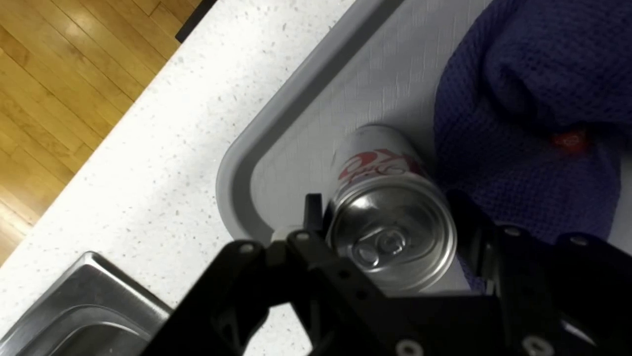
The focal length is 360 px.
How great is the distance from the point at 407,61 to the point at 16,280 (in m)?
0.36

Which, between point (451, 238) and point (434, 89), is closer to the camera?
point (451, 238)

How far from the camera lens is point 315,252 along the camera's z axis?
11.1cm

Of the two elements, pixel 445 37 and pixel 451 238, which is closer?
pixel 451 238

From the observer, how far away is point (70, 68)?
112.9cm

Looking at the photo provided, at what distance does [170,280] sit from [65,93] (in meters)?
1.16

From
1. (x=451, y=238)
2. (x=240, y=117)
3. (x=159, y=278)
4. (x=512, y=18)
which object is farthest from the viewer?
(x=159, y=278)

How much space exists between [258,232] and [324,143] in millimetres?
81

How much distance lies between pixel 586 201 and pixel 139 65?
1.19 meters

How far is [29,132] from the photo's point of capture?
3.962ft

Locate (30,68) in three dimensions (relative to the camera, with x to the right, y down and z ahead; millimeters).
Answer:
(-911, -332, 1137)

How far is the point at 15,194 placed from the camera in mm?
1290

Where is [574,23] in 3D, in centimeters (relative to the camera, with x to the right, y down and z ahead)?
(11.6, -6.8, 16.4)

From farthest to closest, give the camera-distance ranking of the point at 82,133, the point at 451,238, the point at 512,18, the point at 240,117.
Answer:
the point at 82,133
the point at 240,117
the point at 512,18
the point at 451,238

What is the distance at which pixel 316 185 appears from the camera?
0.838 feet

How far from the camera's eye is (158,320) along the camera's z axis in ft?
1.01

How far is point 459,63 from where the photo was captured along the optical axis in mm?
200

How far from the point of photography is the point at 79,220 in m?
0.28

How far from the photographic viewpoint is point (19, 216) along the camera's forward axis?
131.8 cm

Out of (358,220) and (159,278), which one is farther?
(159,278)

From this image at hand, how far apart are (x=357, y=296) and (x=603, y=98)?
0.15m

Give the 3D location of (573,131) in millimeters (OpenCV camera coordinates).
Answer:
(140, -24, 199)

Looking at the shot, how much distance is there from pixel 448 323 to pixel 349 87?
0.17 m
